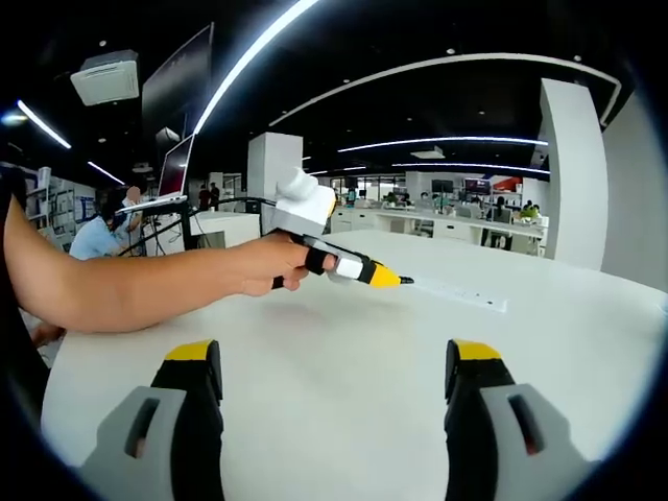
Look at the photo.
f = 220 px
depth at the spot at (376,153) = 15.5 feet
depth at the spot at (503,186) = 14.4 feet
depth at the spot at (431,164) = 15.0 feet
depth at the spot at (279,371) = 0.6 feet
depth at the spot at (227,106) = 9.9 feet
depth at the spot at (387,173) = 15.4 feet
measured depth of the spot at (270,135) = 14.3 feet
